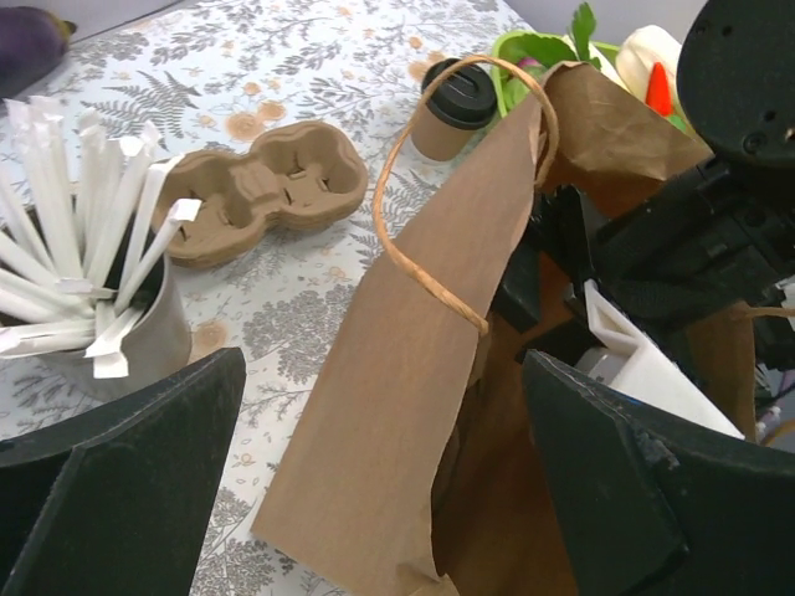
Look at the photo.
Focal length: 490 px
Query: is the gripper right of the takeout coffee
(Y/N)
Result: N
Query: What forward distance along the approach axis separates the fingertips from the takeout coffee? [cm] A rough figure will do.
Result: 40
